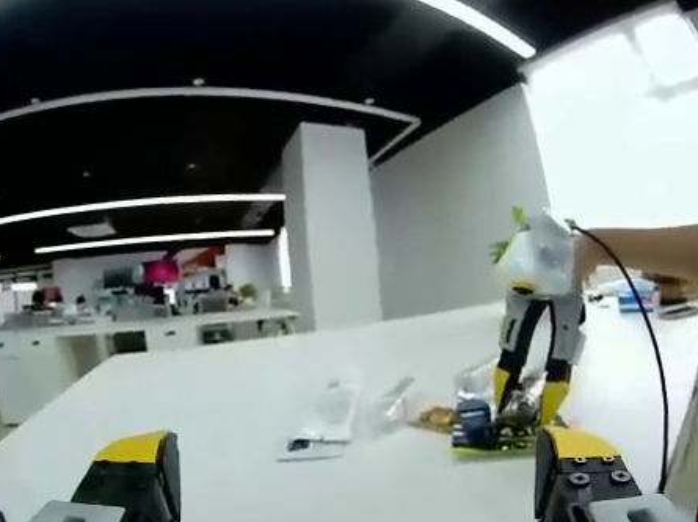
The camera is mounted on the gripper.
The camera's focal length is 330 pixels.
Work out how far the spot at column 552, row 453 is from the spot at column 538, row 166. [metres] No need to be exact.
2.8
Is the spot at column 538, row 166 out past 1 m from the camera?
yes
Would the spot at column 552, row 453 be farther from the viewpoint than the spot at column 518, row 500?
no
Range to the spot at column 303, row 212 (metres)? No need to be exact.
3.1
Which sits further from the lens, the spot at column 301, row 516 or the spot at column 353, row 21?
spot at column 353, row 21
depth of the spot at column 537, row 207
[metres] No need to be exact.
2.3
